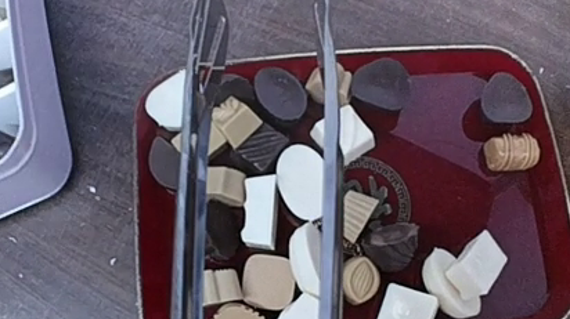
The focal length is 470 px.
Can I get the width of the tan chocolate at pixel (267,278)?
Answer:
26 millimetres
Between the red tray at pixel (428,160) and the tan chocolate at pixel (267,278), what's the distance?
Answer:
112 millimetres
